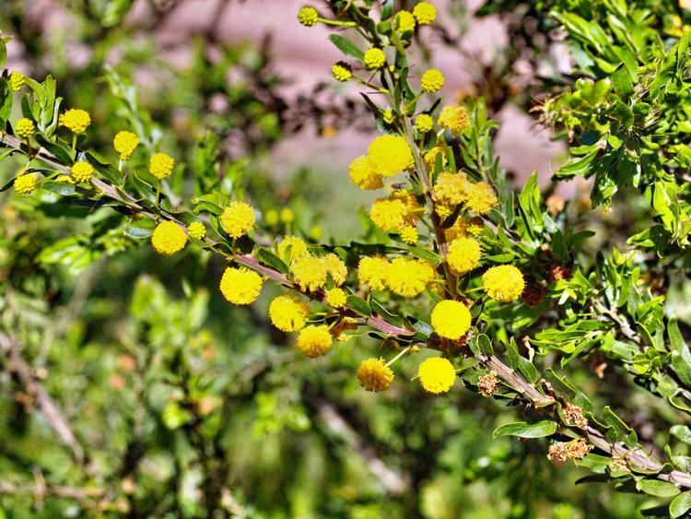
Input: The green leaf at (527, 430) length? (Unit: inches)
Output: Approx. 0.5 inches
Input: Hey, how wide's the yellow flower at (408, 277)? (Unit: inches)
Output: Approx. 0.4 inches
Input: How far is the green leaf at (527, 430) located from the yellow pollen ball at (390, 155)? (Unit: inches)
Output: Approx. 2.6 inches
